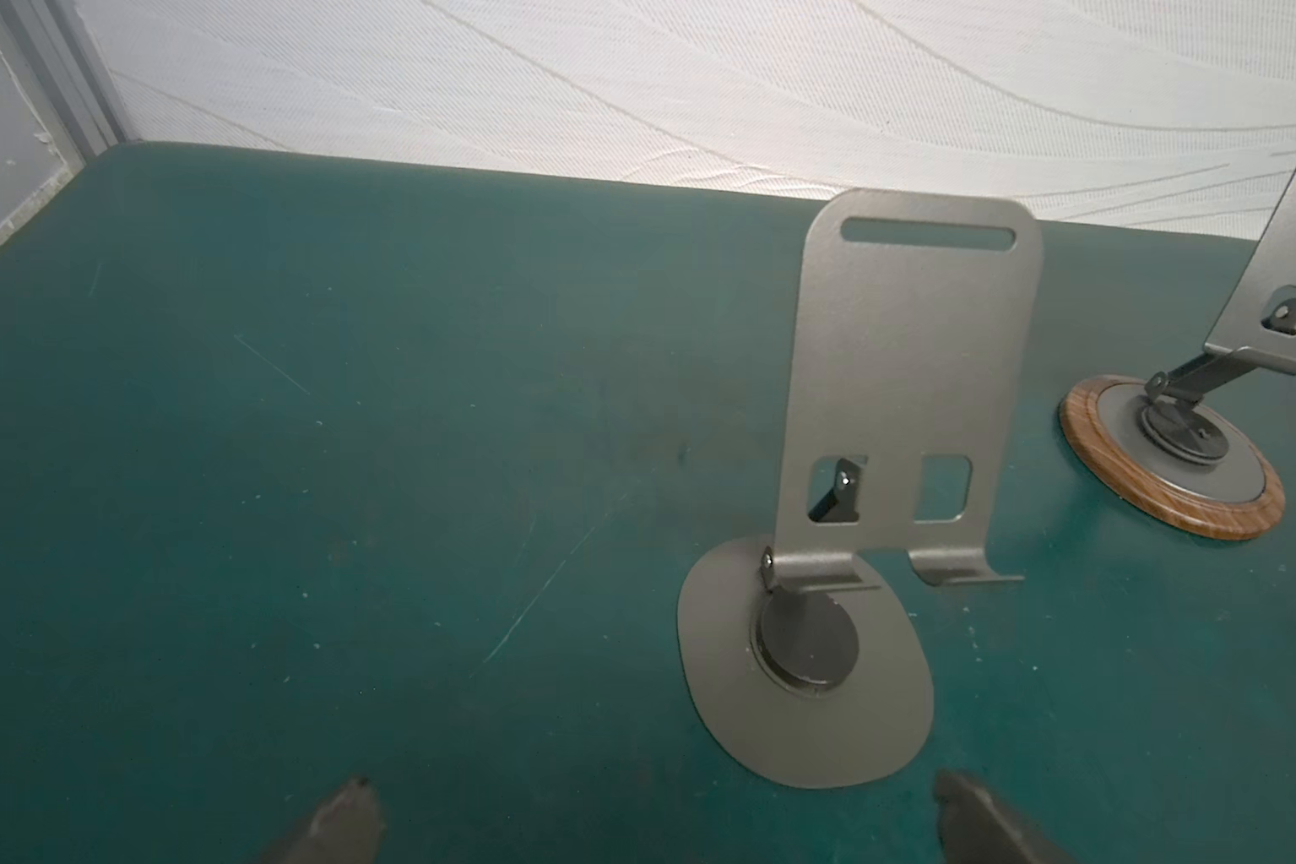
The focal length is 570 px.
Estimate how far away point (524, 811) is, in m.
0.15
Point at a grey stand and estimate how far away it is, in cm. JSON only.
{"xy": [802, 652], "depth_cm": 18.4}
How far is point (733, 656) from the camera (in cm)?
18.6
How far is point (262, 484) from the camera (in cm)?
20.4
